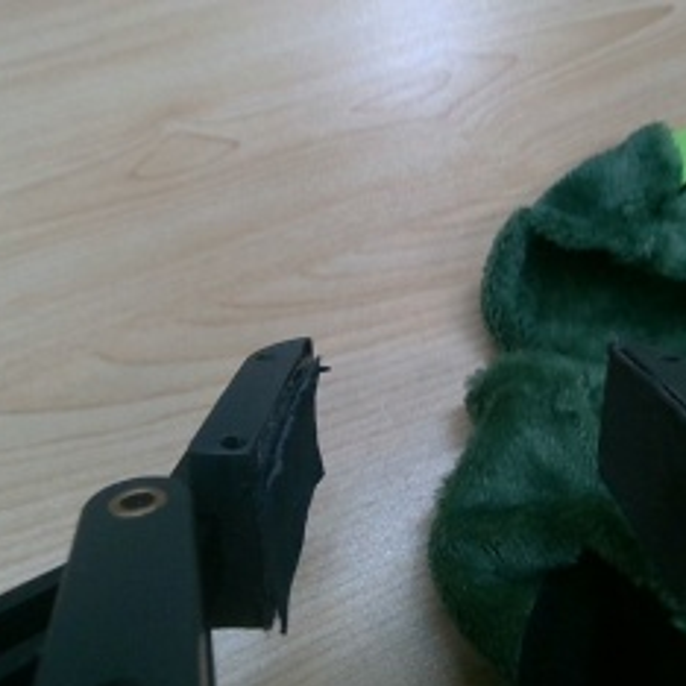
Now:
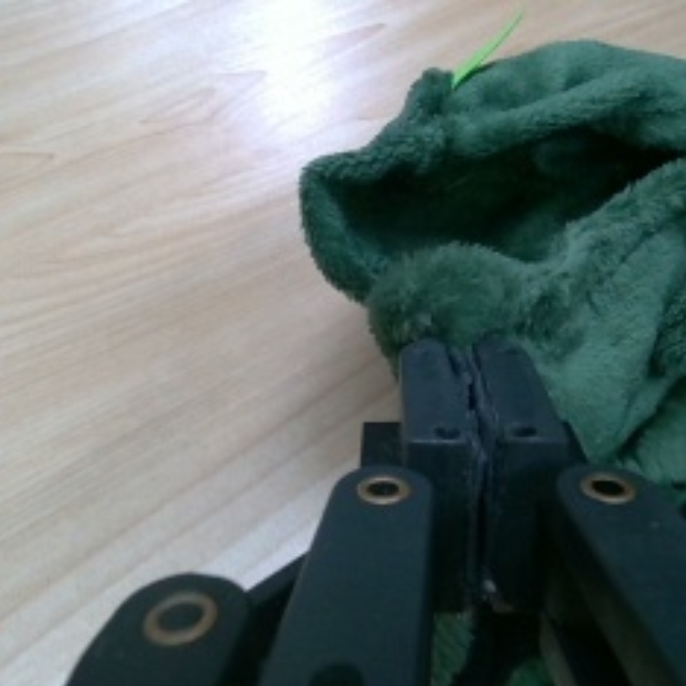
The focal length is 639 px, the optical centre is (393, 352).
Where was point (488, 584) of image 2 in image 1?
on the gripper
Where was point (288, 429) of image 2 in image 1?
hidden
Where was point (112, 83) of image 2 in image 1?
[319, 49]
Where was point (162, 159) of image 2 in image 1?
[381, 169]
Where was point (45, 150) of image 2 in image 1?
[229, 135]
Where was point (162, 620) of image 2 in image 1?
on the gripper
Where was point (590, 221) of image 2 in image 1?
moved
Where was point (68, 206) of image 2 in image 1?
[255, 223]
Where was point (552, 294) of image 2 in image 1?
moved
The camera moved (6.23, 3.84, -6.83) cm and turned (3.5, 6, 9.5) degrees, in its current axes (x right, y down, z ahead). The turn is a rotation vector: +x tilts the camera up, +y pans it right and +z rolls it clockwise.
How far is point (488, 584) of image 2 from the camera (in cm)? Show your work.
Match in image 1: it moves with the camera, so can't triangulate
Depth by eye ≈ 8.4 cm
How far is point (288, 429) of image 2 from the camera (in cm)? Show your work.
Match in image 1: hidden, so can't triangulate
Depth by eye ≈ 20.0 cm
